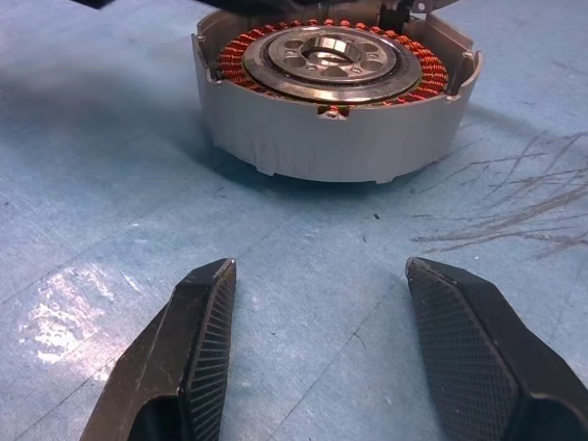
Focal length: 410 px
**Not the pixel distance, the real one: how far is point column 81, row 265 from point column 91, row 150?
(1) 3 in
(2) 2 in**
2

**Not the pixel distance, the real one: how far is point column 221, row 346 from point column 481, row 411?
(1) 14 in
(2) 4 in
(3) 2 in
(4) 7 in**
3

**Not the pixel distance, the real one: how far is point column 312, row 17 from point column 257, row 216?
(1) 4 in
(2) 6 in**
1

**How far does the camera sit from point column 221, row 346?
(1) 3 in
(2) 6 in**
1

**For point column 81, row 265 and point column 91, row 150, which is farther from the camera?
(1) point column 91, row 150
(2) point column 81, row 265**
1

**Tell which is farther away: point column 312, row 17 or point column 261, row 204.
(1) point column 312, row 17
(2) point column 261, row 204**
1

